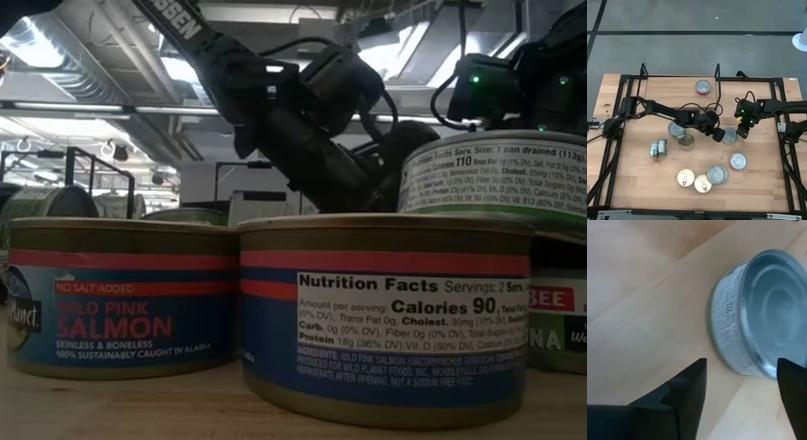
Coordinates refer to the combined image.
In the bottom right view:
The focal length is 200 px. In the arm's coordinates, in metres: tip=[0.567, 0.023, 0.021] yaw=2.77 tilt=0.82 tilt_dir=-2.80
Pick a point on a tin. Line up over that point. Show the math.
Tin: pixel (767, 315)
Where the gripper would land: (717, 365)
Offset right in the image ≈ 0.015 m
Offset up in the image ≈ 0.030 m
Image right, in the arm's axes = (cos(yaw), sin(yaw)) = (cos(2.77), sin(2.77)) = (-0.932, 0.363)
Image up, in the arm's axes = (-sin(yaw), cos(yaw)) = (-0.363, -0.932)
Move = offset right * image right + offset up * image up = 0.015 * (-0.932, 0.363) + 0.030 * (-0.363, -0.932) = (-0.025, -0.023) m
Target = tip + move = (0.567, 0.023) + (-0.025, -0.023) = (0.542, 0.000) m
Length of the move = sqrt((-0.025)^2 + (-0.023)^2) = 0.034 m
Lined up to begin with (within 0.02 m)? 0.034 >= 0.02, so no
